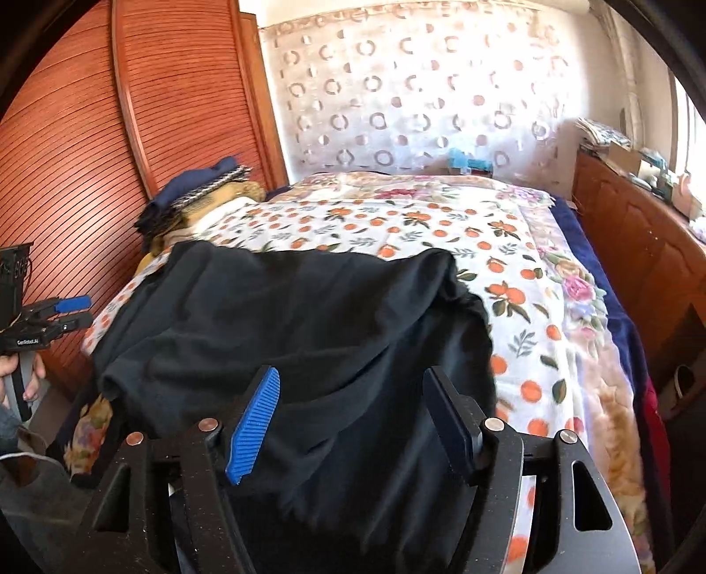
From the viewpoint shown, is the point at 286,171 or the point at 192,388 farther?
the point at 286,171

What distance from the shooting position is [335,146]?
2.034 meters

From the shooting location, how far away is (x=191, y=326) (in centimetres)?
22.7

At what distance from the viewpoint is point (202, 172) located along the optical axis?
0.503 meters

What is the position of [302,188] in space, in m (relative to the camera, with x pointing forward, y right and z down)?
(1.294, -0.251, -0.561)

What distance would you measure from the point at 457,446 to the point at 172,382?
0.211m

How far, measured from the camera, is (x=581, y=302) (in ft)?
1.755

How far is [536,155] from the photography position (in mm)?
1455

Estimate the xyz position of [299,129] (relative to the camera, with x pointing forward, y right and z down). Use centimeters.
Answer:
(201.3, -44.8, -146.0)

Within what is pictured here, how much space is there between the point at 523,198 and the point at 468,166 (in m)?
0.768

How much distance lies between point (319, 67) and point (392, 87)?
601 mm

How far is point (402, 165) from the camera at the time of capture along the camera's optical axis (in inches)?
76.94

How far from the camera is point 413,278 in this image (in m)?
0.229

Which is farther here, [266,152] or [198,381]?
[266,152]

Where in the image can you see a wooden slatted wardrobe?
(88, 133)

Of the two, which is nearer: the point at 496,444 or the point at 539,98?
the point at 496,444

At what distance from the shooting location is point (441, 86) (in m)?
1.439

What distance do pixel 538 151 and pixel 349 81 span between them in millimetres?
1479
